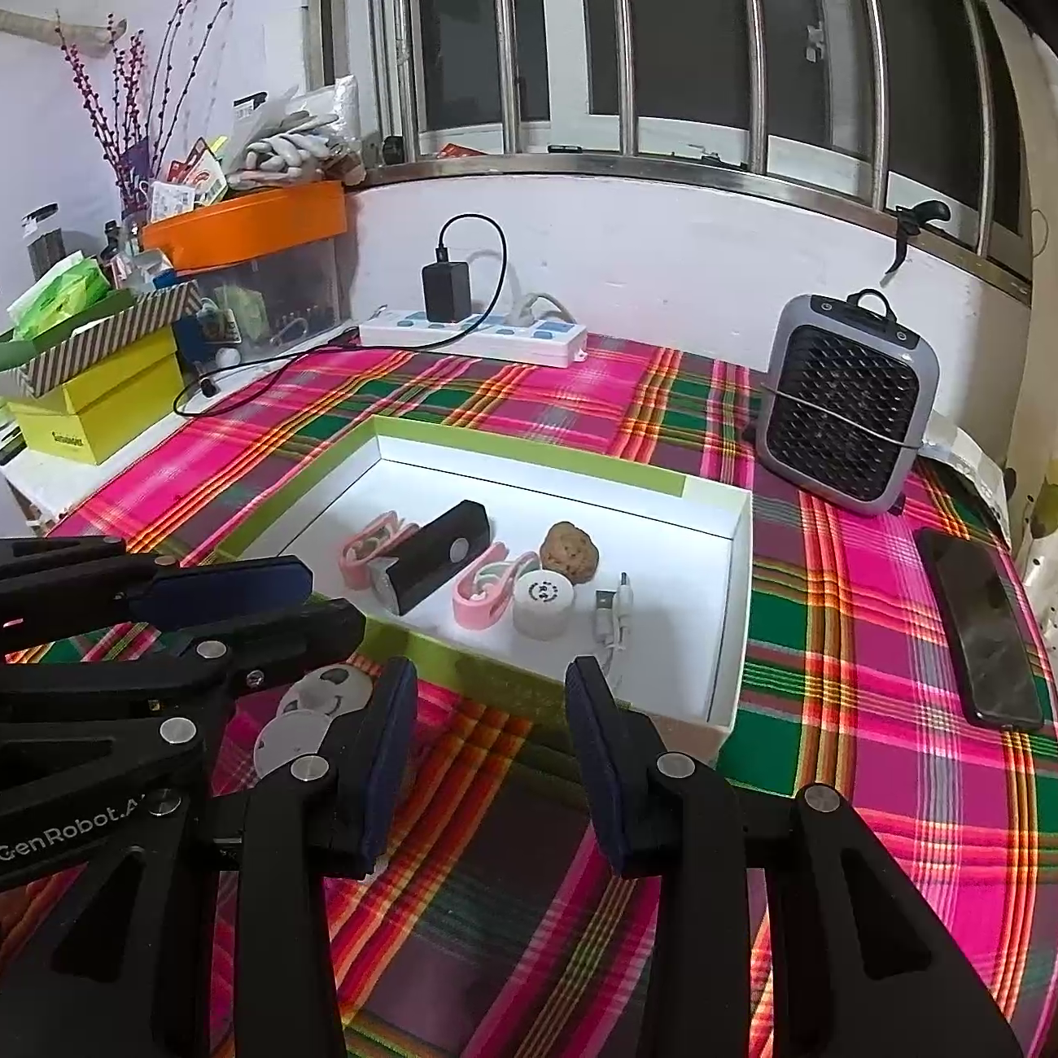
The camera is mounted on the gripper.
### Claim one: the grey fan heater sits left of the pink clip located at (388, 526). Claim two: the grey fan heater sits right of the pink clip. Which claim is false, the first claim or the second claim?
the first claim

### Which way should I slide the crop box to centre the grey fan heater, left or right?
right

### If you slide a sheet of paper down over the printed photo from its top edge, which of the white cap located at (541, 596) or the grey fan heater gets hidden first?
the grey fan heater

